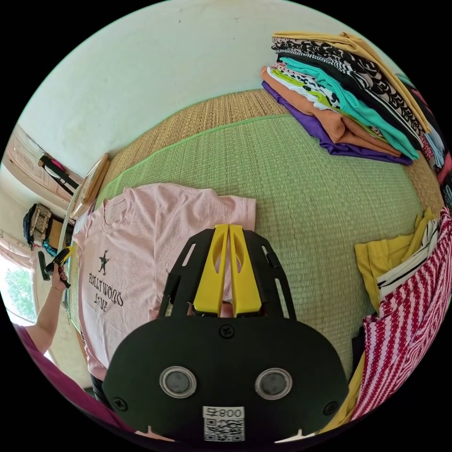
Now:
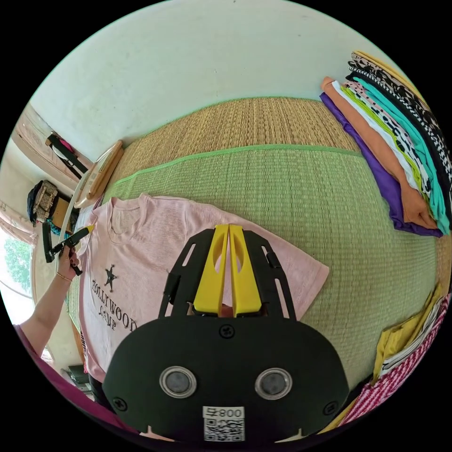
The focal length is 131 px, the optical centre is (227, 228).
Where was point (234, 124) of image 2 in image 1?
[191, 122]
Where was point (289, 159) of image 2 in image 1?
[226, 133]
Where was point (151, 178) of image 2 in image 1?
[133, 174]
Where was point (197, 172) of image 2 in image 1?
[164, 159]
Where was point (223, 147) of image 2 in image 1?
[182, 138]
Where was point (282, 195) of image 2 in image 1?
[219, 155]
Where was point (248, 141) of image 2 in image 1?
[199, 130]
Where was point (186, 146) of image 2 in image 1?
[157, 145]
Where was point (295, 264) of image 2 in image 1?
[229, 192]
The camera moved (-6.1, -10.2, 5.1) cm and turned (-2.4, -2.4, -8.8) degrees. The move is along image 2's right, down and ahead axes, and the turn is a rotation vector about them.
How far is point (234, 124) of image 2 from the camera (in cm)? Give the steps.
Same point in image 1: (191, 122)
Lens distortion: too large to triangulate
Estimated depth ≈ 24.7 cm
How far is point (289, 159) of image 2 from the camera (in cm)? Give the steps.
Same point in image 1: (226, 133)
Lens distortion: too large to triangulate
Estimated depth ≈ 18.3 cm
